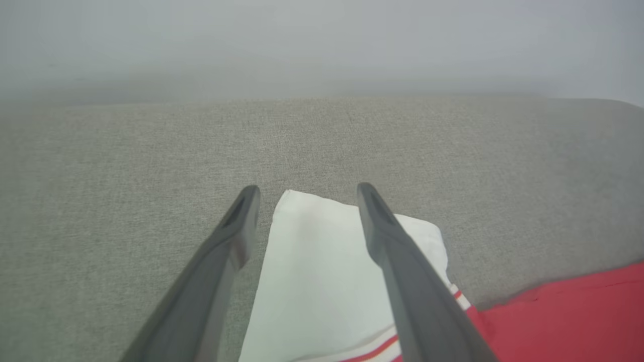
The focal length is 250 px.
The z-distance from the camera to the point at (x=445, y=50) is 15 inches.
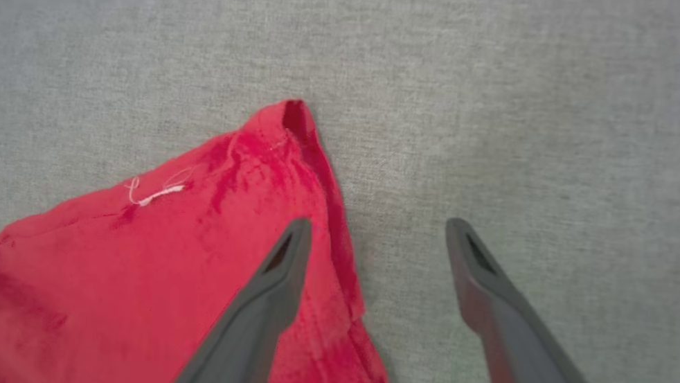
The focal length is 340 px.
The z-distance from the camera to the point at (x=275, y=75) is 6 inches.
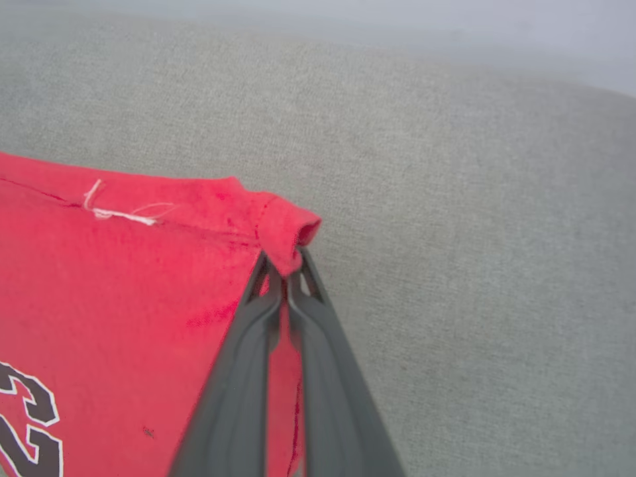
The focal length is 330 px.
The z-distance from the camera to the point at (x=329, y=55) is 12 inches.
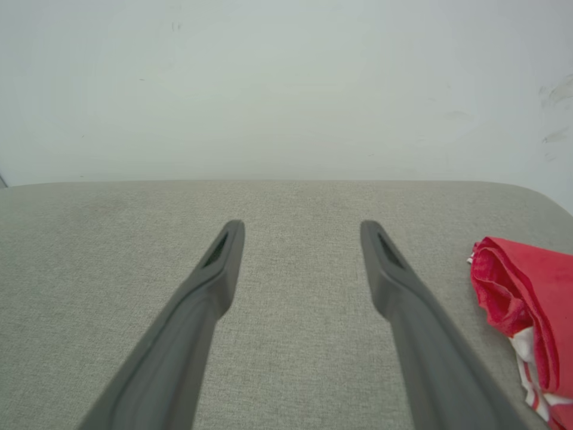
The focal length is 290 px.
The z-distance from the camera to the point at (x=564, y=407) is 7 inches.
